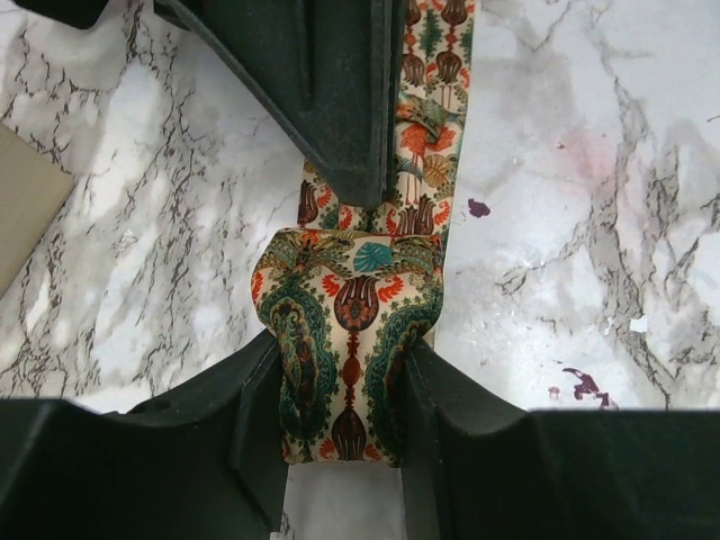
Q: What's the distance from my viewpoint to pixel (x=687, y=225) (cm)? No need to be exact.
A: 18 cm.
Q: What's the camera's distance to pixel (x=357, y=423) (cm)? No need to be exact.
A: 11 cm.
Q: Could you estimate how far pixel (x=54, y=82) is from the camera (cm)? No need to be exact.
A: 19 cm.
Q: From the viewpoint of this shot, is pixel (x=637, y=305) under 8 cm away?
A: No.
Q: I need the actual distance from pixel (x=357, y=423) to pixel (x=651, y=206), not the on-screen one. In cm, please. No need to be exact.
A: 16 cm.
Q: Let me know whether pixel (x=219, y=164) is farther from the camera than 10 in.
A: No.
